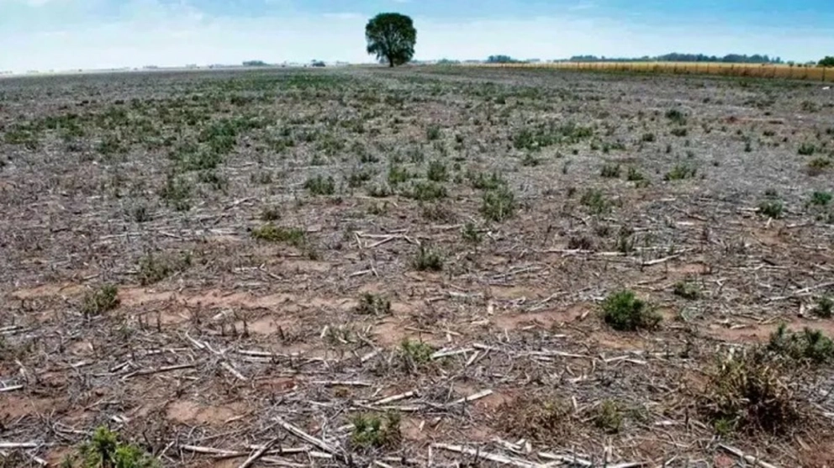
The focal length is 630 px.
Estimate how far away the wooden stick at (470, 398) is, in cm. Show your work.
Edges: (450, 405), (492, 390)
Physical size ≈ 33.2 cm
Size in the image = √((492 − 450)² + (405 − 390)²) = 45 px
Depth = focal length × physical size ÷ size in the image = 630 × 33.2 ÷ 45 = 464.8 cm
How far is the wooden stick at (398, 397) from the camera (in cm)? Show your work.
Edges: (373, 404), (416, 392)
Physical size ≈ 33.1 cm
Size in the image = √((416 − 373)² + (404 − 392)²) = 45 px
Depth = focal length × physical size ÷ size in the image = 630 × 33.1 ÷ 45 = 463.4 cm
